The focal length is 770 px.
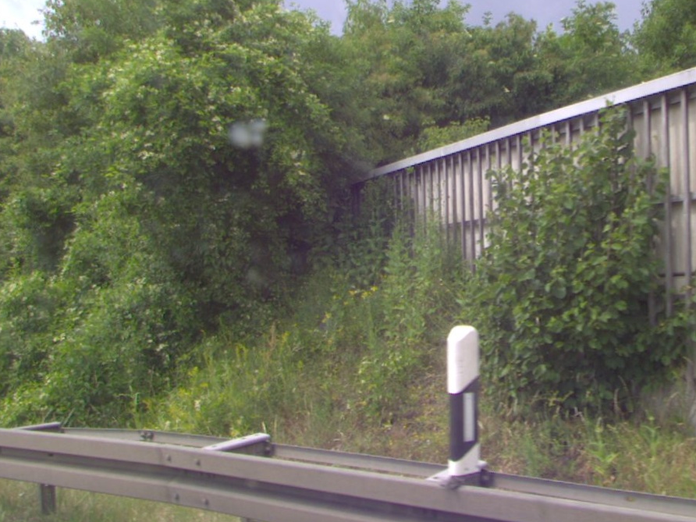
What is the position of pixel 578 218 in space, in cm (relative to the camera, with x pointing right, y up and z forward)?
(183, 32, 594)

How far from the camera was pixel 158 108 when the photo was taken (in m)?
9.32

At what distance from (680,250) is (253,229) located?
6.20 metres

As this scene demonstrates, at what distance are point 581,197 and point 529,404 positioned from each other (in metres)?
1.60

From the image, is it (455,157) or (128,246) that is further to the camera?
(128,246)

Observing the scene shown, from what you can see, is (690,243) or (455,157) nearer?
(690,243)

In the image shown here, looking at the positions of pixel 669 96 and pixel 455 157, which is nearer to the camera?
pixel 669 96

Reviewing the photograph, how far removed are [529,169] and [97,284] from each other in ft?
20.2

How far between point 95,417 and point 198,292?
2.16 meters

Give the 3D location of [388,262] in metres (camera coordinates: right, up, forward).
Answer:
(0.52, -0.02, 9.31)

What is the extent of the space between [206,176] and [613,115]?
17.5 ft

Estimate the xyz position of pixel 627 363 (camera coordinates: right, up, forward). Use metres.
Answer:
(2.18, -0.76, 5.76)

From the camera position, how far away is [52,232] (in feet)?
44.9

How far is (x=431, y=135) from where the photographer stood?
1176 cm

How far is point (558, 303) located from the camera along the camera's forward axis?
5887mm

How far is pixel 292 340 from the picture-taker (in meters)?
8.85

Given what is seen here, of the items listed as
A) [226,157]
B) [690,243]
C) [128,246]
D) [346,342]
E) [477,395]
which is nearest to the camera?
[690,243]

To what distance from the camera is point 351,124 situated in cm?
1157

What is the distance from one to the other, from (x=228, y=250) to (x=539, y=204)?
456 centimetres

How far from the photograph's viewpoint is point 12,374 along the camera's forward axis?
441 inches

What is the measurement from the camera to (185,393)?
9241mm

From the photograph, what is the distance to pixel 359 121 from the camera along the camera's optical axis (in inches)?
429

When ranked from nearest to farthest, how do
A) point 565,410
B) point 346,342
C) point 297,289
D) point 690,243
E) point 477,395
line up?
point 690,243 < point 565,410 < point 477,395 < point 346,342 < point 297,289
